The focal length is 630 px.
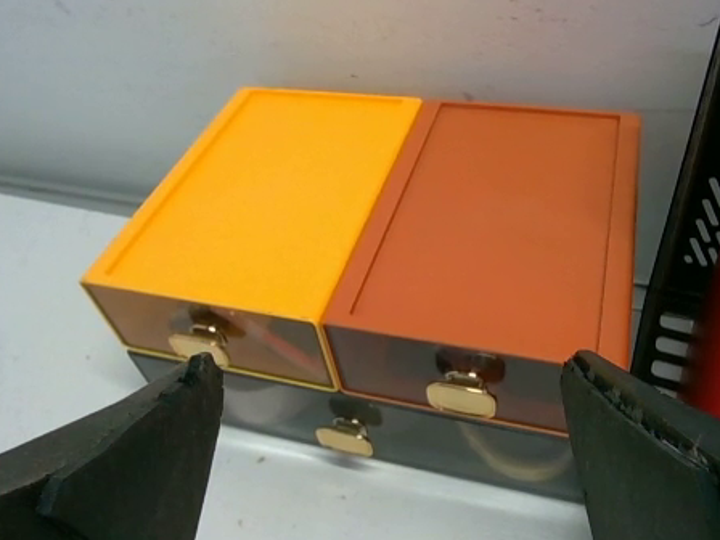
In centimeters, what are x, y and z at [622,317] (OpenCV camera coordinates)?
(13.6, 2.5, 31.9)

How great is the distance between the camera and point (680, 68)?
1.381 feet

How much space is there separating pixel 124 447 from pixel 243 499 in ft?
1.248

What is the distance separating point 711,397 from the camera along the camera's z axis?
0.342 metres

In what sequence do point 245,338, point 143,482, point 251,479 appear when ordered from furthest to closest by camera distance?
1. point 251,479
2. point 245,338
3. point 143,482

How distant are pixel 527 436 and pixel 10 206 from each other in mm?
628

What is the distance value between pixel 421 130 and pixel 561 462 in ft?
0.803

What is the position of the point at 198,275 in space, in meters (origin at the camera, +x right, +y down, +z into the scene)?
(-0.097, 0.003, 0.388)

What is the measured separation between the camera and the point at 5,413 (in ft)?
1.748

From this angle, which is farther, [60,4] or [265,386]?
[60,4]

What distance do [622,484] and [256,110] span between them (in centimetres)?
45.1

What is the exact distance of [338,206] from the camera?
0.413m

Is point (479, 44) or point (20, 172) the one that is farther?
point (20, 172)

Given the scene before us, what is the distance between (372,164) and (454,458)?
0.206 m

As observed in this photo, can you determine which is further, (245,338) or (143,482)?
(245,338)

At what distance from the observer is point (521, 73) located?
0.469m

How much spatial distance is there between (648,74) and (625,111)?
0.107 ft

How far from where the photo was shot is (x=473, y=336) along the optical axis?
0.328 metres

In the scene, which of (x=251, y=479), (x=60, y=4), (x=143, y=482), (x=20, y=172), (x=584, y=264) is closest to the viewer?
(x=143, y=482)

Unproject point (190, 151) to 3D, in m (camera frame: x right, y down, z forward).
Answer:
(-0.125, -0.088, 0.477)

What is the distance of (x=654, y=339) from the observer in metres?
0.417

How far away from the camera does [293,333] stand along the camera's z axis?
365mm

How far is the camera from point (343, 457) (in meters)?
0.460
